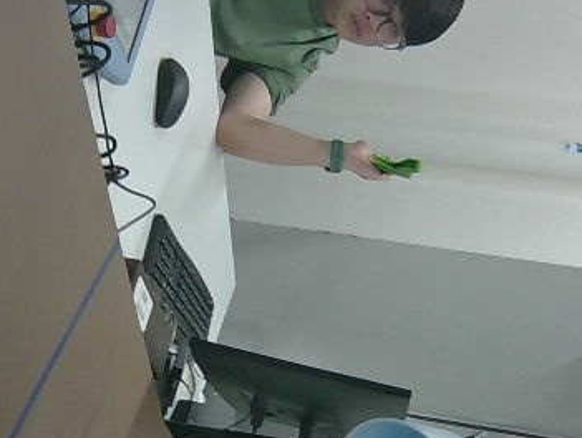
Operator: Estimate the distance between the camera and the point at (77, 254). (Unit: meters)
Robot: about 0.75 m
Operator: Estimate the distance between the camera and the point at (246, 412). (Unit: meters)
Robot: about 1.37 m
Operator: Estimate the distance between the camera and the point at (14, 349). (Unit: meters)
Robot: about 0.65 m
